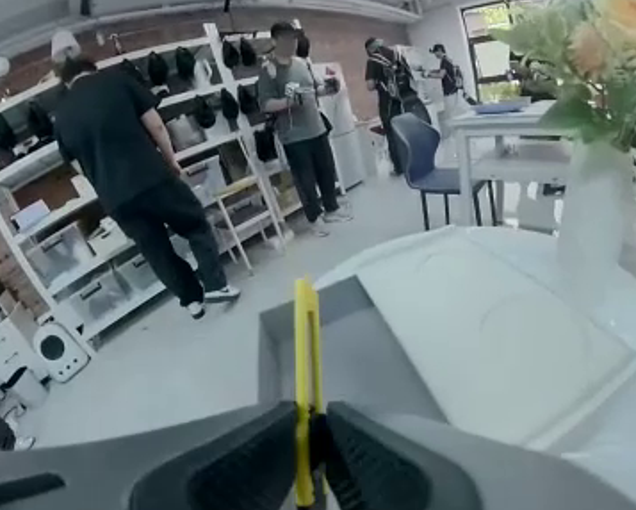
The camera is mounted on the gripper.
* **more distant: the open grey box near column 358, row 339 or the spot at column 84, row 180:** The spot at column 84, row 180.
* **the spot at column 179, row 334 z-depth:** 1.6 m.
* **the spot at column 399, row 177 depth estimate:** 3.2 m.
* **the spot at column 139, row 61 camera distance:** 1.5 m.
* **distance camera to the spot at column 109, row 271:** 1.6 m.
* **real distance the open grey box near column 358, row 339 to the spot at column 260, row 198:** 2.2 m.
* **further back: the spot at column 260, row 198 or the spot at column 107, row 129:** The spot at column 260, row 198.
